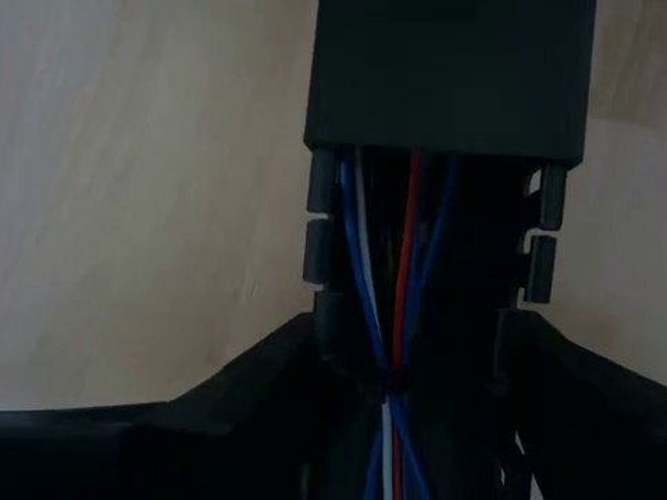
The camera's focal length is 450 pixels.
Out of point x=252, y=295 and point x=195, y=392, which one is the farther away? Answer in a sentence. Seen from the camera, of point x=252, y=295 and point x=195, y=392 the further one is point x=252, y=295.
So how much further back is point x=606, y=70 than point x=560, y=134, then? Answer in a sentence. Point x=606, y=70 is farther from the camera than point x=560, y=134 by 4.1 centimeters.
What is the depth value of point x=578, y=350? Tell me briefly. The picture puts point x=578, y=350 at a depth of 7.9 centimeters.
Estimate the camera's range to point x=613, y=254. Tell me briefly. Point x=613, y=254 appears at a camera distance of 11.5 centimeters.
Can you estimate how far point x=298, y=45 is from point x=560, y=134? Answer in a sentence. A string stretched from point x=560, y=134 to point x=298, y=45 would measure 8.8 centimeters.
